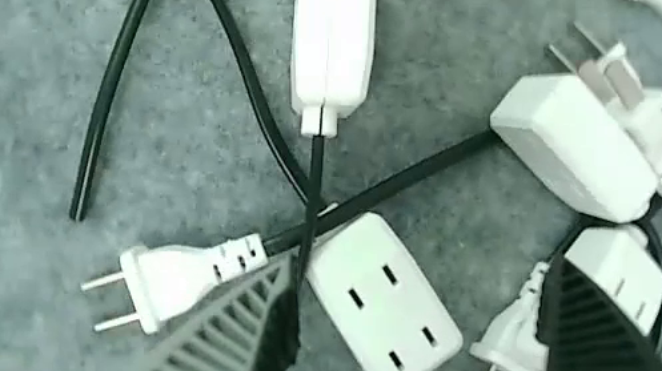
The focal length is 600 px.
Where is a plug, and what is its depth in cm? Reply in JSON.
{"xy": [372, 289], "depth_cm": 15.9}
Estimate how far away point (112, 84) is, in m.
0.158
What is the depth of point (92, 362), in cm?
17.4
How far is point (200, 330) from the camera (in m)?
0.099
